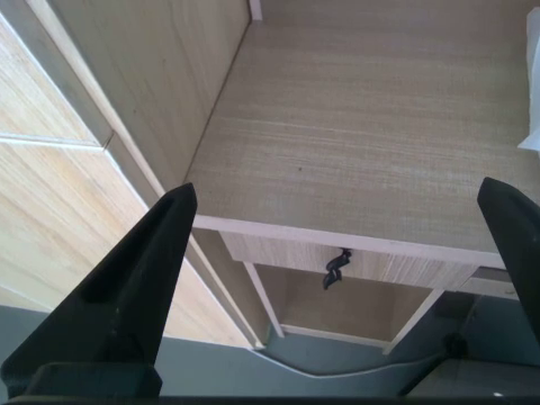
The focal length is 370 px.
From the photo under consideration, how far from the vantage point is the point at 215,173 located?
0.366m

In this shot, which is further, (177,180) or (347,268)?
(347,268)

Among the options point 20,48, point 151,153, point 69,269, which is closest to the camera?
point 20,48

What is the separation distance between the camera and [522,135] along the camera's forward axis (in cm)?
35.6

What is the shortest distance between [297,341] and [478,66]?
718 millimetres

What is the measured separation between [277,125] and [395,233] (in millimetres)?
171

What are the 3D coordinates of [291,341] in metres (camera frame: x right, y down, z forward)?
(0.055, 0.345, 0.897)

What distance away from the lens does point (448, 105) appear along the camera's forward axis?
15.35 inches

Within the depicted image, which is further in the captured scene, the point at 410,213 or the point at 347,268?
the point at 347,268

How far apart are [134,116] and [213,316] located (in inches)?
16.93

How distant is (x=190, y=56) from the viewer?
350 millimetres

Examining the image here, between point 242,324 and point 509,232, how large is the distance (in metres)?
0.631

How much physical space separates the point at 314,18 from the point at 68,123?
376mm

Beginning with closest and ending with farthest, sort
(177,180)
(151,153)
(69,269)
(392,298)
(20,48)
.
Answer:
(20,48) → (151,153) → (177,180) → (69,269) → (392,298)

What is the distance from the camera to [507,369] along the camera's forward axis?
2.612 feet

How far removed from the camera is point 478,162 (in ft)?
1.127

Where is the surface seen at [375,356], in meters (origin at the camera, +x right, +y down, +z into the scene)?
(0.253, 0.370, 0.852)

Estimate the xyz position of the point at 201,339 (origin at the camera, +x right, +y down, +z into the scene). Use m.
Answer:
(-0.150, 0.306, 0.824)

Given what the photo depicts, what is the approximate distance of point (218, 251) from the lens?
47.7 centimetres

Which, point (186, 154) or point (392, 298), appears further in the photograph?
point (392, 298)

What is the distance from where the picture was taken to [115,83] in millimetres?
249

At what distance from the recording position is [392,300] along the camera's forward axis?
2.662 ft

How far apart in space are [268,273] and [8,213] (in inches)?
14.55
